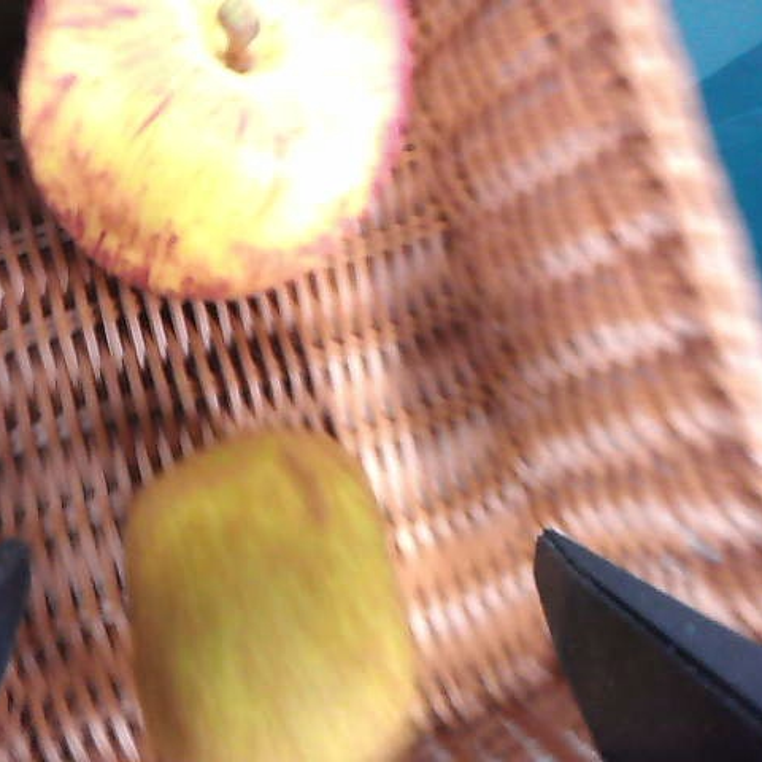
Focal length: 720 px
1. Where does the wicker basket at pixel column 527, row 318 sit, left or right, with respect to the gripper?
right
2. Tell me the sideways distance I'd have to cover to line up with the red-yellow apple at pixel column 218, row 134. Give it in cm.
1.1 centimeters left
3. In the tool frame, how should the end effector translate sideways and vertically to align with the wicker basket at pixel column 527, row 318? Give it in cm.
5.7 centimeters right, 2.5 centimeters up
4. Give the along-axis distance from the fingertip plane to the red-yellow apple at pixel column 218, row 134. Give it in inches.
0.6 inches
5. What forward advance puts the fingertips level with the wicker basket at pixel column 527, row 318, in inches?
2.4 inches
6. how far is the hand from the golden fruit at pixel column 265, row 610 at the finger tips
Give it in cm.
1.0 centimeters
